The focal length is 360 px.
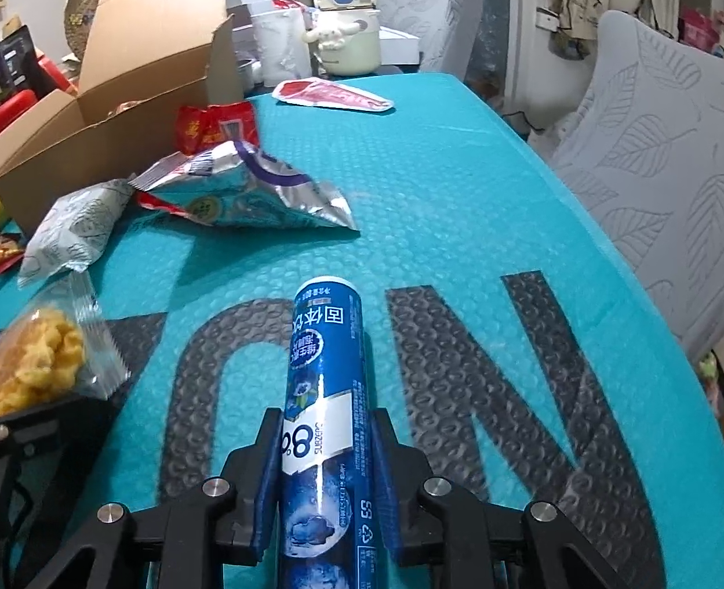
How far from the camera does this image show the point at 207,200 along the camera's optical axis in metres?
0.175

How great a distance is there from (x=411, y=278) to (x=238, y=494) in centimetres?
13.1

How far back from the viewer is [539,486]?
10.2 centimetres

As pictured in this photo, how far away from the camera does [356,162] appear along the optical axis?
0.855 ft

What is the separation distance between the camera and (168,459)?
4.60 inches

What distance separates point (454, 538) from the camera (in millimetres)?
59

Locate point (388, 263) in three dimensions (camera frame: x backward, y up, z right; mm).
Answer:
(-186, 16, 14)

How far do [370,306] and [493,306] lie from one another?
0.059 m

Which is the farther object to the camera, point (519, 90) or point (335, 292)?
point (519, 90)

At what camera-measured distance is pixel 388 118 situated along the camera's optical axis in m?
0.314

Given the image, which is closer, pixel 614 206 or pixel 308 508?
pixel 308 508

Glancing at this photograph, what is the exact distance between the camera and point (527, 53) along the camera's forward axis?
1.415 m

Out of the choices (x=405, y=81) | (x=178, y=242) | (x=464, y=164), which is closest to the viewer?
(x=178, y=242)

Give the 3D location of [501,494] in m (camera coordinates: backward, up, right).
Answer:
(-0.103, -0.067, 0.050)

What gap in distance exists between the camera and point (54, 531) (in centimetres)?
8.5

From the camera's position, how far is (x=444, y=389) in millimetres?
135

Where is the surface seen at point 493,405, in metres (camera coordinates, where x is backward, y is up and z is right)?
(-0.128, -0.042, 0.052)

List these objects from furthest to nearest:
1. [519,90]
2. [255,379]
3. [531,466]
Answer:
[519,90] → [255,379] → [531,466]

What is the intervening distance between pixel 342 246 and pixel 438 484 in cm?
14.3

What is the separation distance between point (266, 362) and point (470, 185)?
0.177 m

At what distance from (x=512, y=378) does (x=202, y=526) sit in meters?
0.124

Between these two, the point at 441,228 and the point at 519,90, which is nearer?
the point at 441,228

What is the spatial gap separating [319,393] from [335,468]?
24mm
